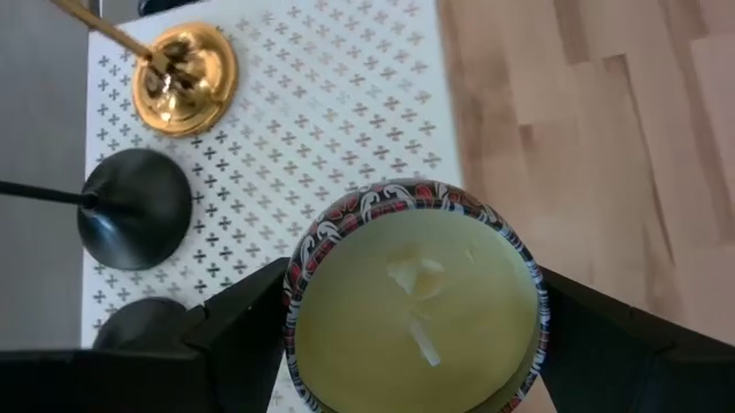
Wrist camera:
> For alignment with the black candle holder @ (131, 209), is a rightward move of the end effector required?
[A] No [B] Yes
A
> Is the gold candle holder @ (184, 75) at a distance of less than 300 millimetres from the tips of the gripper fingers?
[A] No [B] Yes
B
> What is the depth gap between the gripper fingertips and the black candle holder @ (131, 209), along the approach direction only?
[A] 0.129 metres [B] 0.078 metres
B
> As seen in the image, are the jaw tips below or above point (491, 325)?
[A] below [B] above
B
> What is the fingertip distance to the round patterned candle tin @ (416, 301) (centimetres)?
1.1 centimetres
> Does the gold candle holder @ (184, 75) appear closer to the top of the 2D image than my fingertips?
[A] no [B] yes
B
